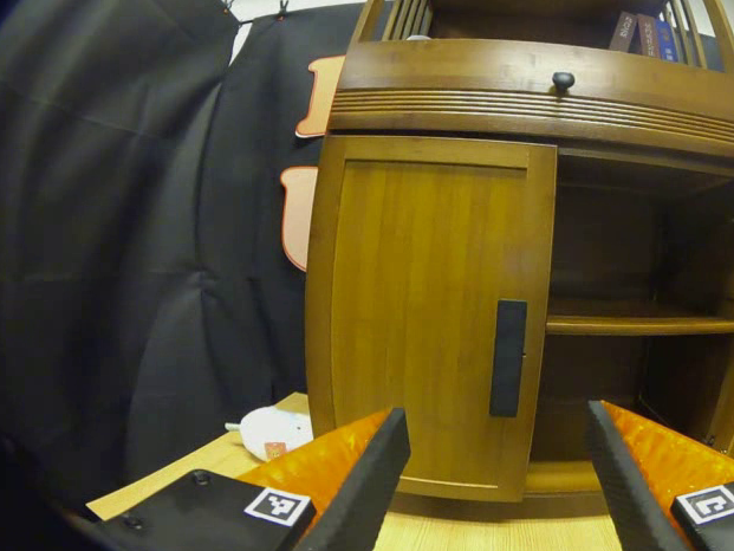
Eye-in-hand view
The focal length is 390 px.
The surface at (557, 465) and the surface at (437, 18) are 114 cm apart.
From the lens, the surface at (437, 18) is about 75 cm away.
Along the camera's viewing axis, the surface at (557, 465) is 48 cm out.
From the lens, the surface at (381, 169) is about 42 cm away.
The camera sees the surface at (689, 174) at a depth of 33 cm.
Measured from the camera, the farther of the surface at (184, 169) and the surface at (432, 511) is the surface at (184, 169).
